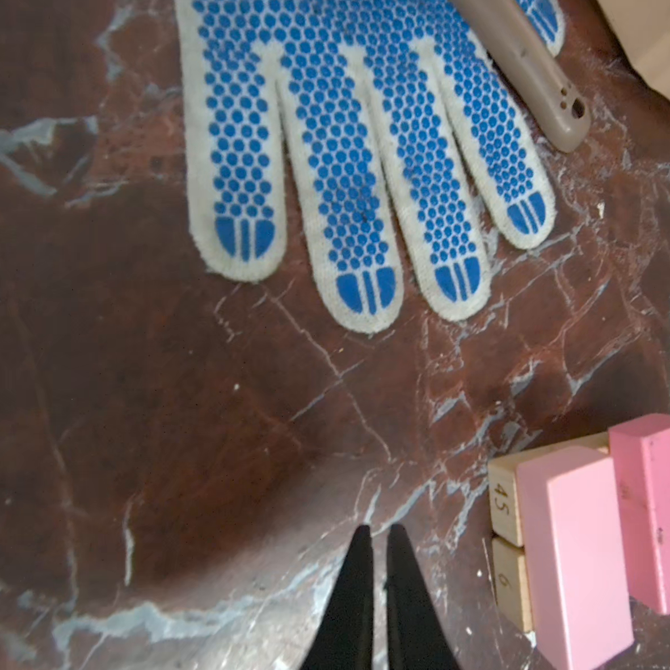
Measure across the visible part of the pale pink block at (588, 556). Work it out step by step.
Real size ≈ 3.3 cm
Edges: (527, 564), (623, 553)
Size in pixels = √((623 − 527)² + (564 − 553)²) = 97 px
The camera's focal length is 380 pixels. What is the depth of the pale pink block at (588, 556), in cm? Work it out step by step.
Depth = focal length × real size ÷ size in pixels = 380 × 3.3 ÷ 97 = 12.9 cm
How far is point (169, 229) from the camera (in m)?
0.108
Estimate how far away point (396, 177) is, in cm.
12.9
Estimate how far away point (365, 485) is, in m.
0.126
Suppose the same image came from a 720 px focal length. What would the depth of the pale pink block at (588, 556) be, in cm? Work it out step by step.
Depth = focal length × real size ÷ size in pixels = 720 × 3.3 ÷ 97 = 24.5 cm
